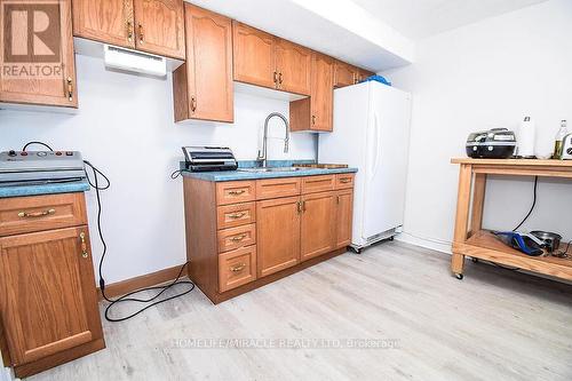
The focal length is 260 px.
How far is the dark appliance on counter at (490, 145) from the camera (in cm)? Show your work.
Edge pixels: (465, 143), (516, 143)
True size ≈ 38.5 cm
Size in the image = 516 − 465 = 51 px
Distance = focal length × true size ÷ size in the image = 260 × 38.5 ÷ 51 = 196.3 cm
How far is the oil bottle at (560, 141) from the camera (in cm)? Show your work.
Edge pixels: (565, 119), (555, 159)
True size ≈ 30.5 cm
Size in the image = √((565 − 555)² + (159 − 119)²) = 41 px
Distance = focal length × true size ÷ size in the image = 260 × 30.5 ÷ 41 = 193.4 cm
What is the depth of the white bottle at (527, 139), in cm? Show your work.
Edge pixels: (526, 116), (526, 158)
True size ≈ 33.5 cm
Size in the image = 158 − 116 = 42 px
Distance = focal length × true size ÷ size in the image = 260 × 33.5 ÷ 42 = 207.4 cm
